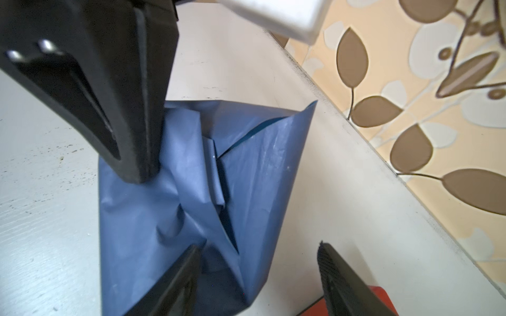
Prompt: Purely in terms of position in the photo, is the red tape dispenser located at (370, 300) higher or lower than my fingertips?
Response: In the photo, the red tape dispenser located at (370, 300) appears lower than the fingertips.

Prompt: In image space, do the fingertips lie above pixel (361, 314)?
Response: Yes.

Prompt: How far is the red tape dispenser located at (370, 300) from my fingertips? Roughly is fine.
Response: Looks like 5 centimeters.

